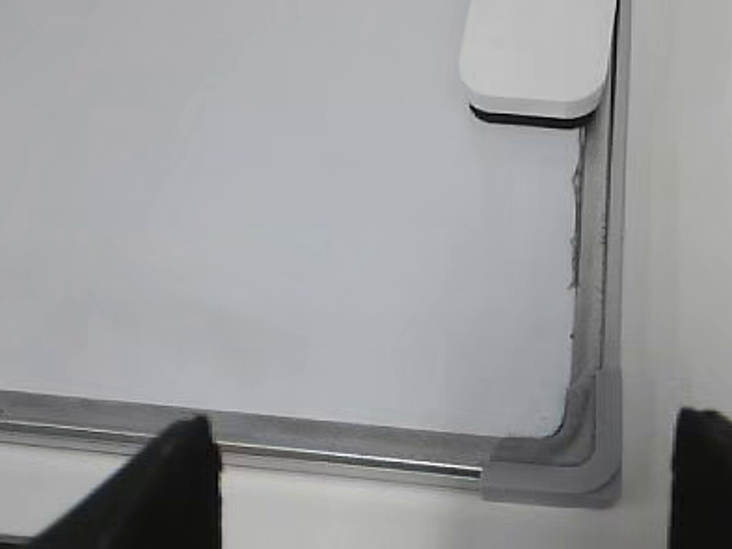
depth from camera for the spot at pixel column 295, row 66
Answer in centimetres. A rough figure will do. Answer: 43 centimetres.
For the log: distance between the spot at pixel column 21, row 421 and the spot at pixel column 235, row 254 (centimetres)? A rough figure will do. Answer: 10 centimetres.
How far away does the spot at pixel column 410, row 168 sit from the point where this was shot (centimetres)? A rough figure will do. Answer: 38 centimetres.
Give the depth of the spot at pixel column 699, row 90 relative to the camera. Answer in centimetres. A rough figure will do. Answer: 39 centimetres.
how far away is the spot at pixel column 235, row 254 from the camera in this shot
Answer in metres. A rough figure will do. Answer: 0.38 metres.
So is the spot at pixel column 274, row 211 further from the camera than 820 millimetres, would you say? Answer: No.
